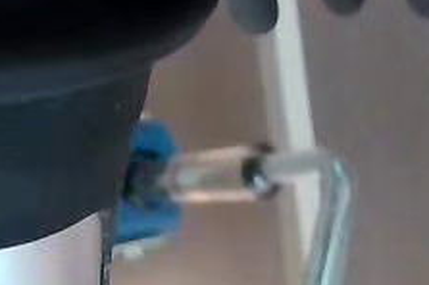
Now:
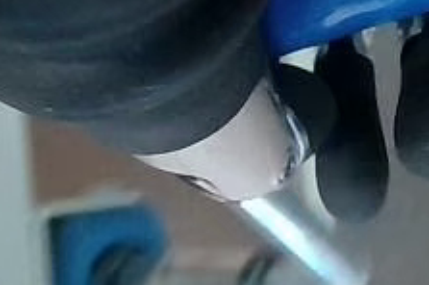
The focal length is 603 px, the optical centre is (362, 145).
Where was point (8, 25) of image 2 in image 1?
on the gripper
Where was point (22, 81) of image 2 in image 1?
on the gripper
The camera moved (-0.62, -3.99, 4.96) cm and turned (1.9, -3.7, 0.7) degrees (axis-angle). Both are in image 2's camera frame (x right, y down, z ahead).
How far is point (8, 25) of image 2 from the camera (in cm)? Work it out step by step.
Same point in image 1: it moves with the camera, so can't triangulate
Depth by eye: about 5.4 cm
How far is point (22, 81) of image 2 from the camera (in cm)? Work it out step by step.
Same point in image 1: it moves with the camera, so can't triangulate
Depth by eye: about 6.4 cm
